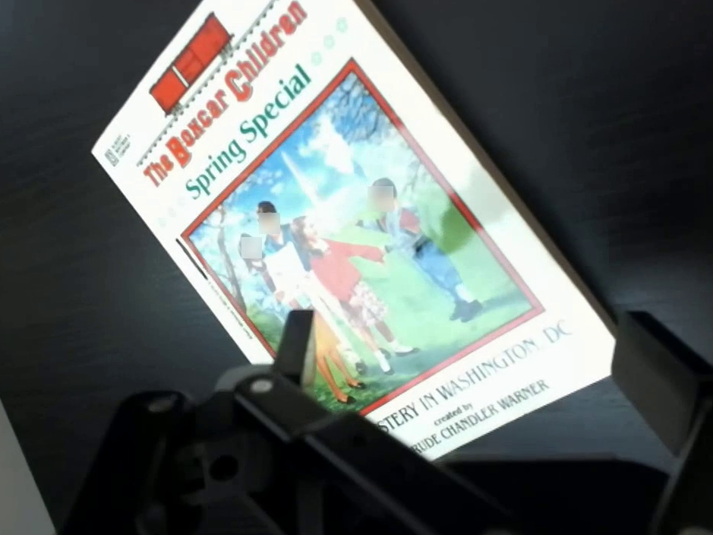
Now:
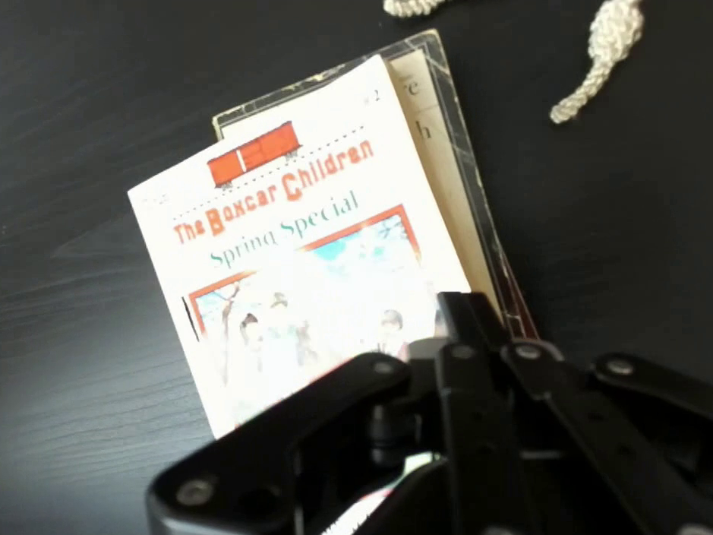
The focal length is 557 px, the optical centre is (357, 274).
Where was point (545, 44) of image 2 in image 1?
out of view
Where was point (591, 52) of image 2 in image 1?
out of view
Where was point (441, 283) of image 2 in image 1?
moved
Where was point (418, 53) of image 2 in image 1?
out of view
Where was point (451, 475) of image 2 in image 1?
on the gripper
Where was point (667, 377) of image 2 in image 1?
on the gripper
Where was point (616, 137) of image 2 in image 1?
out of view
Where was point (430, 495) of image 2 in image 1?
on the gripper
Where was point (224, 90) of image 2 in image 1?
out of view
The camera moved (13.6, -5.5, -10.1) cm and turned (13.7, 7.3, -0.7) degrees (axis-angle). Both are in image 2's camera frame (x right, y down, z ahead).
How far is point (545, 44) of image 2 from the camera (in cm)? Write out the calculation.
In image 1: out of view, so can't triangulate
Depth ≈ 24.5 cm
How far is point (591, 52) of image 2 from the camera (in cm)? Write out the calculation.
In image 1: out of view, so can't triangulate
Depth ≈ 23.8 cm
